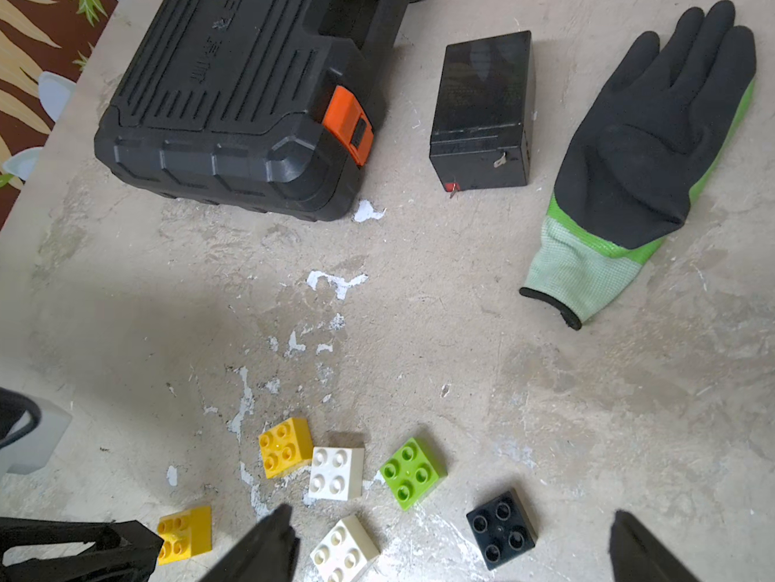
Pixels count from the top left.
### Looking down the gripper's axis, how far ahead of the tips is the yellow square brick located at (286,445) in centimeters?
Looks like 15.7 centimetres.

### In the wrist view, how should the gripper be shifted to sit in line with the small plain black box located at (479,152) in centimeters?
Needs 2.3 centimetres to the right and 5.8 centimetres up to point at the small plain black box located at (479,152).

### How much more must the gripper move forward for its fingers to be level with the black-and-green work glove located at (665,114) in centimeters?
24.3 centimetres in the pointing direction.

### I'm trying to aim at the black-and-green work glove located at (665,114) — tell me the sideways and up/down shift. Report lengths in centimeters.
It needs 15.3 centimetres to the right and 8.1 centimetres up.

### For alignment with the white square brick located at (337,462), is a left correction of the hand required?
Yes.

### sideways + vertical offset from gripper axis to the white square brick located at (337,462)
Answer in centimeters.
The sideways and vertical offset from the gripper's axis to the white square brick located at (337,462) is 7.7 centimetres to the left and 12.4 centimetres down.

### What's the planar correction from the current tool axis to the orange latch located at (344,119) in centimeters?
Correction is 8.3 centimetres to the left and 7.7 centimetres up.

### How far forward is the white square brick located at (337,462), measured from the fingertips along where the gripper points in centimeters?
14.0 centimetres or so.

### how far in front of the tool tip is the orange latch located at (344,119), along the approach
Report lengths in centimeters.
28.4 centimetres or so.

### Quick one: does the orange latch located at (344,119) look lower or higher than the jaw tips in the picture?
In the picture, the orange latch located at (344,119) appears higher than the jaw tips.

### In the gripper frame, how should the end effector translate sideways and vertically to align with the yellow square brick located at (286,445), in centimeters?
To center the yellow square brick located at (286,445) on the tool axis, the gripper moves 12.0 centimetres to the left and 12.7 centimetres down.

